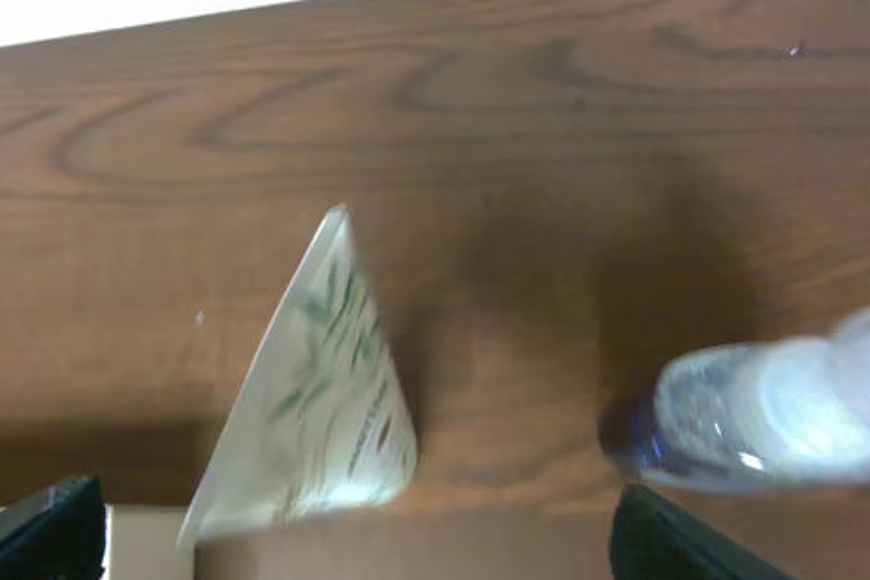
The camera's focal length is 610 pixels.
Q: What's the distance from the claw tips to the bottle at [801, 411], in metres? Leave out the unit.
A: 0.162
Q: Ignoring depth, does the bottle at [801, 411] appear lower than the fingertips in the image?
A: no
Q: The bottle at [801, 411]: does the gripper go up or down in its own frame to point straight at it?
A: down
